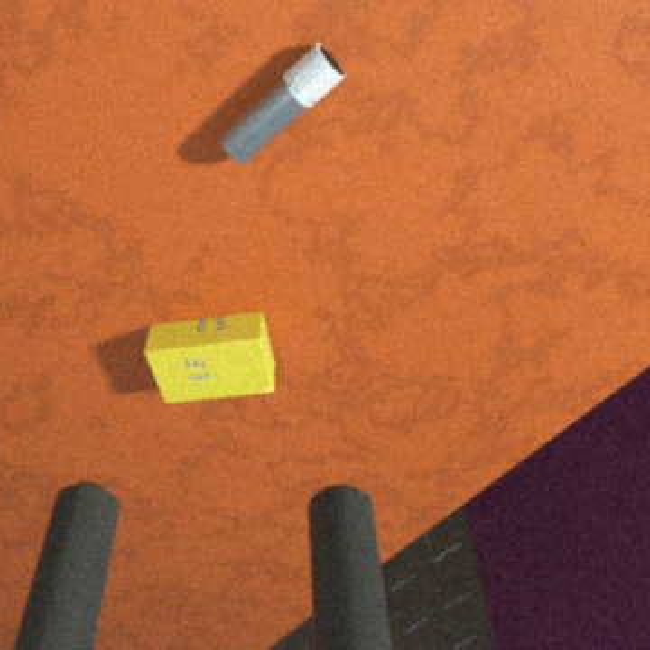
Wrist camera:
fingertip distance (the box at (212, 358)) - 330 mm
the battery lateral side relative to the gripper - Right
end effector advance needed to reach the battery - 261 mm
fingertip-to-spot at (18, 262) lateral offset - 150 mm left
